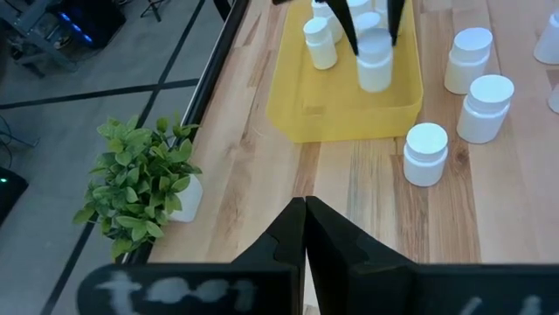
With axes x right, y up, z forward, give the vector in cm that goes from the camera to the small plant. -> (-15.6, -1.1, 31.9)
